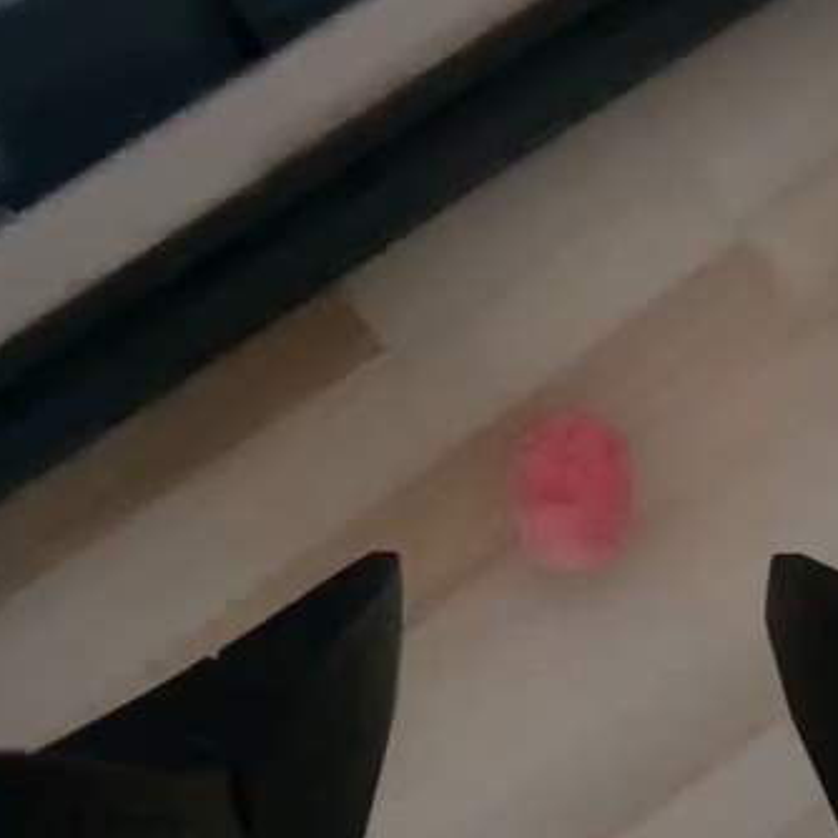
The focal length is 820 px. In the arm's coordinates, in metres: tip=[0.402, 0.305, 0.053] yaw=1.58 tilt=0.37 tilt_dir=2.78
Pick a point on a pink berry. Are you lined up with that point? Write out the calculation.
Pink berry: at (573, 487)
Going straight down, the gripper lands at: (532, 555)
Error right in the image ≈ 0.007 m
Error up in the image ≈ 0.014 m
Image right, in the arm's axes = (cos(yaw), sin(yaw)) = (cos(1.58), sin(1.58)) = (-0.009, 1.000)
Image up, in the arm's axes = (-sin(yaw), cos(yaw)) = (-1.000, -0.009)
Move = error right × image right + error up × image up = 0.007 × (-0.009, 1.000) + 0.014 × (-1.000, -0.009) = (-0.014, 0.007) m
Goal = tip + move = (0.402, 0.305) + (-0.014, 0.007) = (0.388, 0.312) m
Distance to move = √((-0.014)² + 0.007²) = 0.016 m
Lined up (within 0.02 m)? 0.016 < 0.02, so yes
